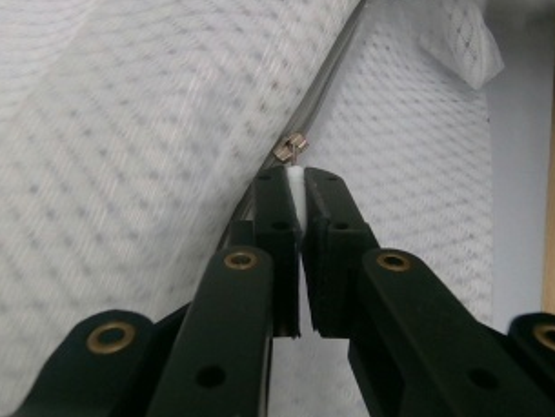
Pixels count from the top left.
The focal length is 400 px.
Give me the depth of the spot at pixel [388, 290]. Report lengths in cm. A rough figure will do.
7 cm.
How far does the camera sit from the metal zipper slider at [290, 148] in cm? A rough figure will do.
15 cm.
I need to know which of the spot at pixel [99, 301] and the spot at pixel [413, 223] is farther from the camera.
The spot at pixel [413, 223].
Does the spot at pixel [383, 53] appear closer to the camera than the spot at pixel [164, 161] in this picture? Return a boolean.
False
